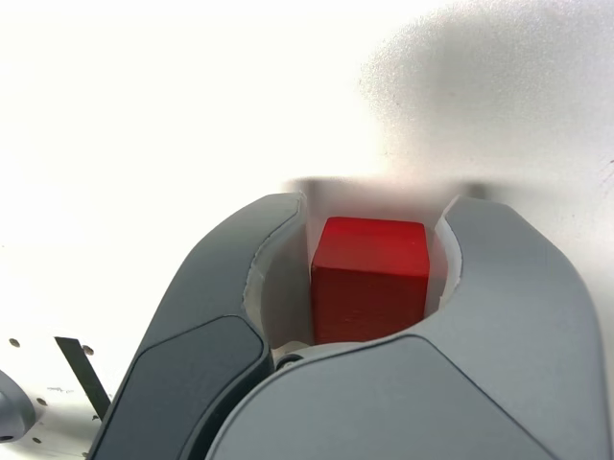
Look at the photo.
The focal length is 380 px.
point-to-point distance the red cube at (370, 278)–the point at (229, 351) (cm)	6.6
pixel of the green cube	not in view
